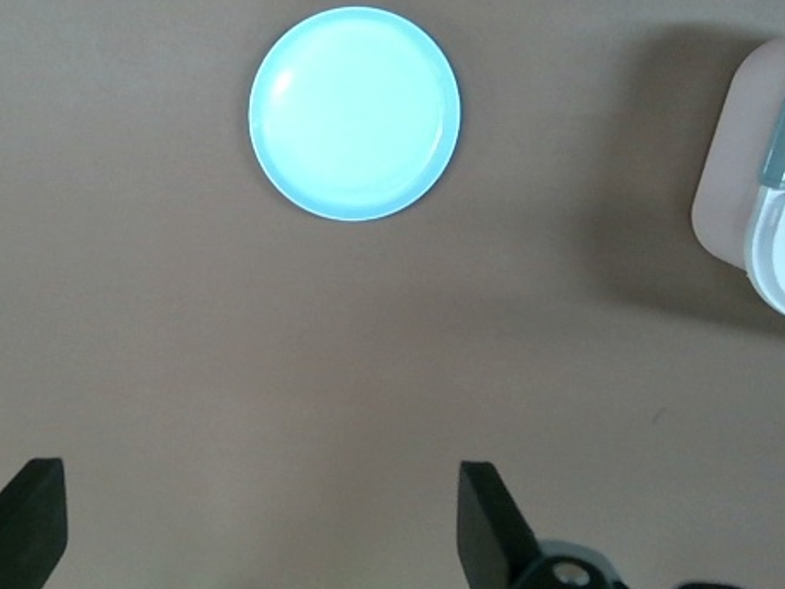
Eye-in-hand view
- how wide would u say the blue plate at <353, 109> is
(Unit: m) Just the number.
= 0.185
